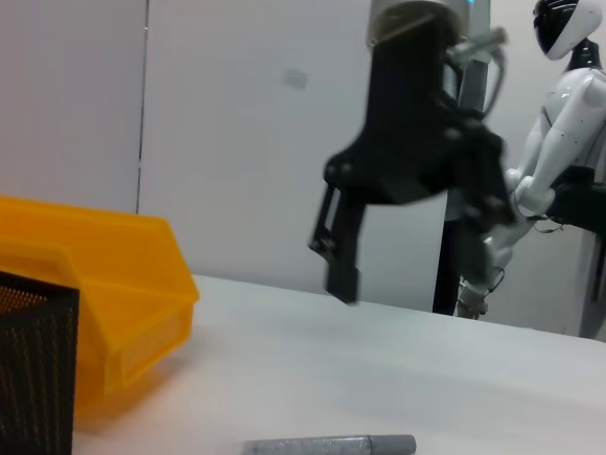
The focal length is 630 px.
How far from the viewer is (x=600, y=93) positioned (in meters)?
1.693

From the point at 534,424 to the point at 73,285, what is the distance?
0.351m

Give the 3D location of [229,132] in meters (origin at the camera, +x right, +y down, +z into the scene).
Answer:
(-0.094, -0.122, 0.813)

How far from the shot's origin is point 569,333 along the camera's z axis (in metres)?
1.987

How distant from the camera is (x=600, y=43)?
7.401ft

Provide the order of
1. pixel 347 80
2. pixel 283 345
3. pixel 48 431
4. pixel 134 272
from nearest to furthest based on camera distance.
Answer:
pixel 48 431, pixel 134 272, pixel 283 345, pixel 347 80

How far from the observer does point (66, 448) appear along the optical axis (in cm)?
35.8

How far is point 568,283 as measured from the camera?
89.60 inches

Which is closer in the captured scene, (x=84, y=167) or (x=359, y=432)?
(x=359, y=432)

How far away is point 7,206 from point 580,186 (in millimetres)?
1646

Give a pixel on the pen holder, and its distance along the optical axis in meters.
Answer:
[18, 370], 0.312 meters

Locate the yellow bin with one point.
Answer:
(97, 298)

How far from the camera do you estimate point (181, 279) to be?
0.522 meters

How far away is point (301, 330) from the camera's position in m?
0.649

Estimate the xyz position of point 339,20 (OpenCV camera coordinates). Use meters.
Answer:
(0.043, -0.250, 0.772)

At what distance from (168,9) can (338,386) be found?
0.529m

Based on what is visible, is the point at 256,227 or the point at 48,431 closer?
the point at 48,431

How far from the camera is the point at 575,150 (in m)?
1.727

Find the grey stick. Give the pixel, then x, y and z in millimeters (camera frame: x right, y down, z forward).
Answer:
[328, 451], at (16, 141, 402)

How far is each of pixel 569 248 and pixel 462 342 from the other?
5.802ft
